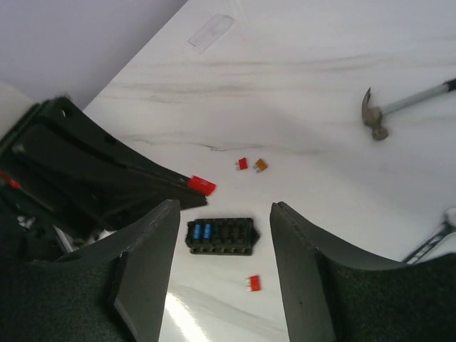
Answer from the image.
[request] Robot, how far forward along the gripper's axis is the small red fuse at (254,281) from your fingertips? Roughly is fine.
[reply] 44 mm
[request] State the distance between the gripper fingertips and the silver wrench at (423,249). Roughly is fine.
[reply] 290 mm
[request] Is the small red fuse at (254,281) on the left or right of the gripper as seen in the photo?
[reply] Right
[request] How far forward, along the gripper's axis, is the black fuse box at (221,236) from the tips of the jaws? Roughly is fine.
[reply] 97 mm
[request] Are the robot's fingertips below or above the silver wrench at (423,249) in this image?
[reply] Above
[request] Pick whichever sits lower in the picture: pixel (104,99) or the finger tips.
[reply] The finger tips
